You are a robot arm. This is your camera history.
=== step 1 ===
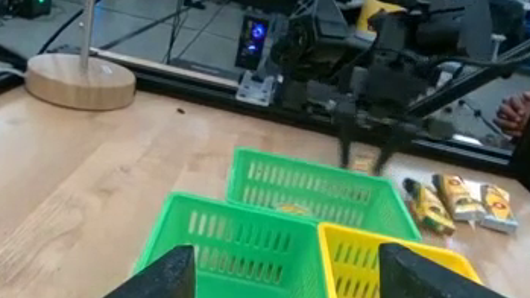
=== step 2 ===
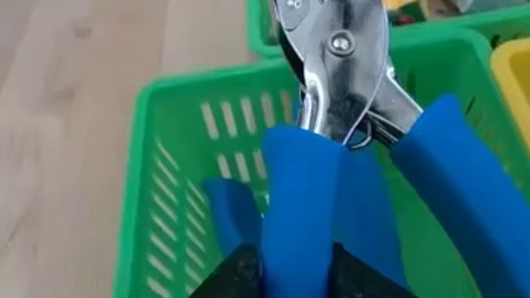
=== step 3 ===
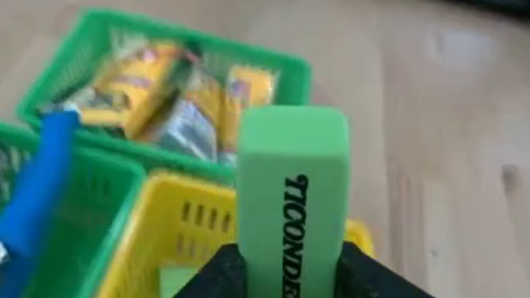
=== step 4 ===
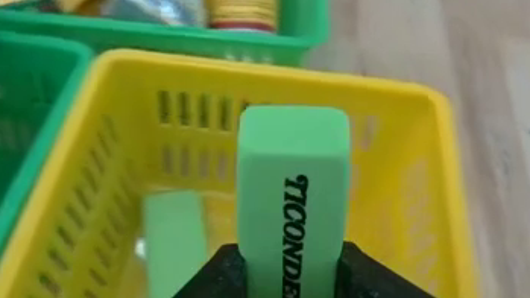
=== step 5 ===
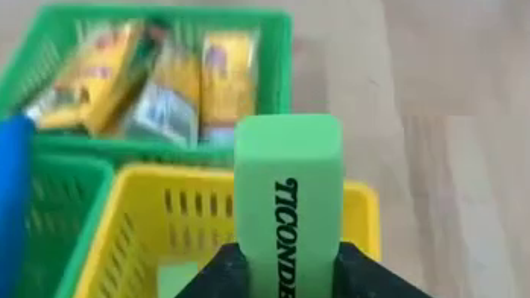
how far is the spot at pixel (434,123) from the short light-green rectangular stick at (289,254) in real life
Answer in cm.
Measured point to point, the short light-green rectangular stick at (289,254) and the spot at pixel (434,123) are 25.2 cm apart.
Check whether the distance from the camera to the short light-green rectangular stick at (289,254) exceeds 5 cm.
Yes
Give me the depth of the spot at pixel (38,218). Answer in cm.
The z-distance from the camera to the spot at pixel (38,218) is 24.5 cm.
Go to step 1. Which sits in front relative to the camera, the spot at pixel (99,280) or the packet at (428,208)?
Looking at the spot at pixel (99,280) and the packet at (428,208), what sits nearer the lens is the spot at pixel (99,280).
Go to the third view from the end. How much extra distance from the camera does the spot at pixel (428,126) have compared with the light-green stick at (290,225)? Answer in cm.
Relative to the camera, the spot at pixel (428,126) is deeper than the light-green stick at (290,225) by 32.1 cm.
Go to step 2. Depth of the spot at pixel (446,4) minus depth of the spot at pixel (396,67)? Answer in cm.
Compared with the spot at pixel (396,67), the spot at pixel (446,4) is farther from the lens by 2.7 cm.
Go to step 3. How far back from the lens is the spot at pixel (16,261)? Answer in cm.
The depth at the spot at pixel (16,261) is 19.4 cm.
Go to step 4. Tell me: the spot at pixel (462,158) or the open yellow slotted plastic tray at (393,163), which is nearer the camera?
Of the open yellow slotted plastic tray at (393,163) and the spot at pixel (462,158), the one nearer the lens is the open yellow slotted plastic tray at (393,163).
